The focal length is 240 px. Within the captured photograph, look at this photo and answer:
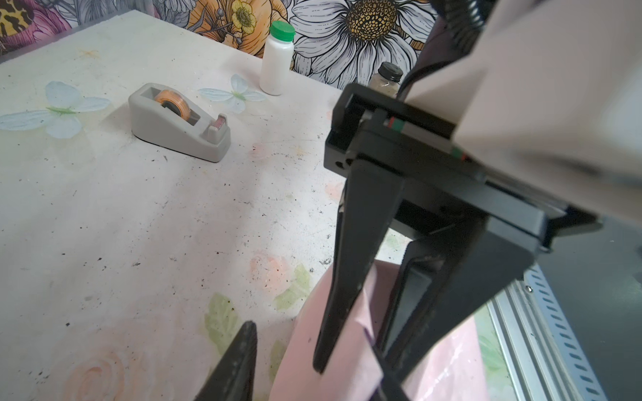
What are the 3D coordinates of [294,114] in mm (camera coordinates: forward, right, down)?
(449, -52, -149)

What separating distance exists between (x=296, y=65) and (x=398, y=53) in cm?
24.4

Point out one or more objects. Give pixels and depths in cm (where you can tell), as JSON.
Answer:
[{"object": "grey tape dispenser", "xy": [178, 123], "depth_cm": 28.6}, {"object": "small dark-lidded jar", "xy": [387, 79]}]

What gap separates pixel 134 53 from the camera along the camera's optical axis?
1.316ft

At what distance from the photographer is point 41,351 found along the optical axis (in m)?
0.163

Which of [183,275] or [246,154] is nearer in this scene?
[183,275]

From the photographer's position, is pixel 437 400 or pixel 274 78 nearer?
pixel 437 400

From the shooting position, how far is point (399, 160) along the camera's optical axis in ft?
0.298

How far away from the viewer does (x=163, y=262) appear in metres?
0.226

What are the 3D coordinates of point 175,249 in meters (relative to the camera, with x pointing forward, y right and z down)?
(0.237, -0.148, 0.046)

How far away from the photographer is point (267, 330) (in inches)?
8.88

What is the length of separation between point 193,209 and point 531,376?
42.0 cm

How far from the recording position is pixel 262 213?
0.980ft

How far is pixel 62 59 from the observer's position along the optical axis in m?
0.335

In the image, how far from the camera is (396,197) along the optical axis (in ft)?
0.294

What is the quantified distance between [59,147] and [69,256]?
5.48 inches

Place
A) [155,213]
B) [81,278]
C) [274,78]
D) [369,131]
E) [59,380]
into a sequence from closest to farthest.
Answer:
[369,131], [59,380], [81,278], [155,213], [274,78]

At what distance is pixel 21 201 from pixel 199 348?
0.219m
